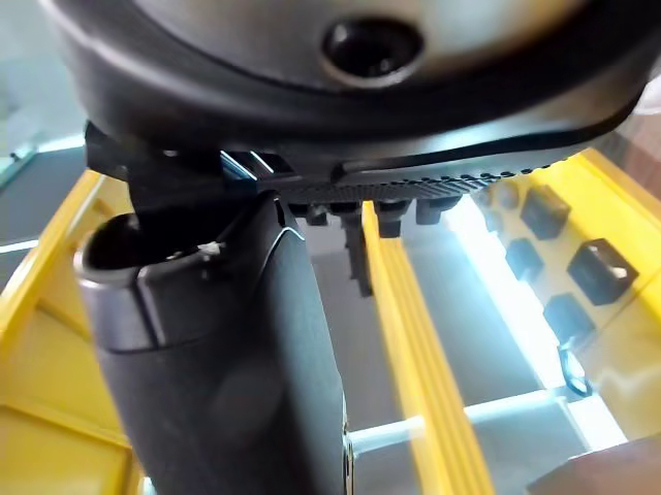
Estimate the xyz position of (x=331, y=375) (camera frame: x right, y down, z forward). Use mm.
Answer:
(-2, 36, 92)

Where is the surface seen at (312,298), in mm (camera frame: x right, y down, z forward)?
(-7, 12, 85)

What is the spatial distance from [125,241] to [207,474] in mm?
49

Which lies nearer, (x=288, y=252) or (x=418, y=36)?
(x=418, y=36)

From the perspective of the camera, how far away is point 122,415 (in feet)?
0.198

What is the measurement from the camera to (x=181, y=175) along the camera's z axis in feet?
0.208

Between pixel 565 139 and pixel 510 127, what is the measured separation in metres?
0.015

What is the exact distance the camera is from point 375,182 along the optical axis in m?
0.078

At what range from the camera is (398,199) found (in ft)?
0.305

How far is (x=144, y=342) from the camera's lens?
0.173 feet

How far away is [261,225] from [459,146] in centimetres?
4.3

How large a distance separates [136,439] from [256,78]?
7.1 cm

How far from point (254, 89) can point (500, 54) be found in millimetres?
41

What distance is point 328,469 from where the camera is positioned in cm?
8.1

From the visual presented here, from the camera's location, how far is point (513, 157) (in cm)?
6.9

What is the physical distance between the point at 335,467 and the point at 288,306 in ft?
0.163

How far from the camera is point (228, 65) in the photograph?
0.170 ft

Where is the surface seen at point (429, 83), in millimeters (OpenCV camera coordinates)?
(16, -30, 56)

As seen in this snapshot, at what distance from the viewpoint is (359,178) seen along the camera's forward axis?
2.93 inches
